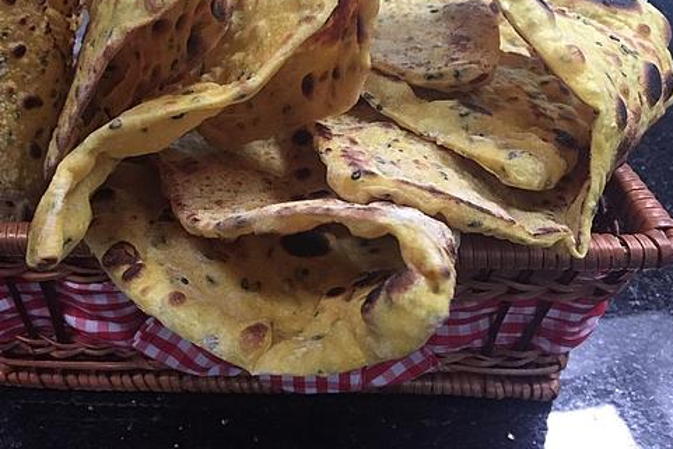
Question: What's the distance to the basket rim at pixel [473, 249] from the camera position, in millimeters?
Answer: roughly 494 millimeters

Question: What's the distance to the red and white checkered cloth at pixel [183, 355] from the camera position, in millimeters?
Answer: roughly 538 millimeters

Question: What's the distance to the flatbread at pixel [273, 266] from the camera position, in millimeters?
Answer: roughly 506 millimeters

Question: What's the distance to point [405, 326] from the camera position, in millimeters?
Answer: roughly 433 millimeters

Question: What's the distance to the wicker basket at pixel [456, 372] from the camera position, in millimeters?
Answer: roughly 561 millimeters

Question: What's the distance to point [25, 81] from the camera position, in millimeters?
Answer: roughly 528 millimeters

